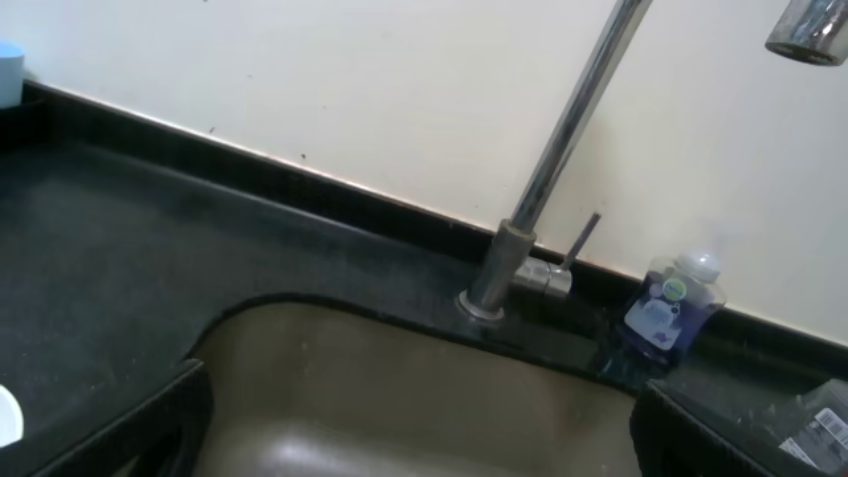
Prompt: Measuring distance in pixels from the image's bottom edge, which of the faucet at [808, 39] or the soap bottle at [679, 298] is farther?
Response: the faucet

Prompt: In a re-render with exponential distance fog, which would show stronger contrast, the faucet at [808, 39] or the soap bottle at [679, 298]?
Response: the faucet

Prompt: Which statement about distance from the camera is true: the faucet at [808, 39] is nearer or the soap bottle at [679, 298] is nearer?
Response: the faucet is nearer

Prompt: Cropping away the half of the image without the soap bottle at [679, 298], which half would be kept, left or right?
Response: right

